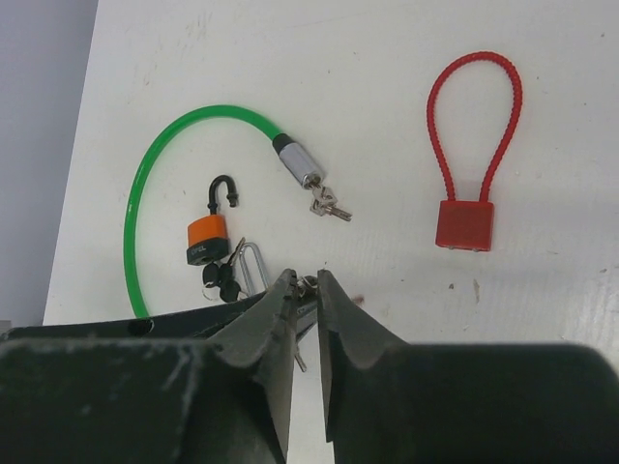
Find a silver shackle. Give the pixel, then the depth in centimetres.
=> column 252, row 265, 36.0 centimetres
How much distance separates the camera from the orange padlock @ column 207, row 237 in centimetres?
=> 36.9 centimetres
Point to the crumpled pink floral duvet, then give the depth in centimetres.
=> This photo doesn't show any crumpled pink floral duvet.
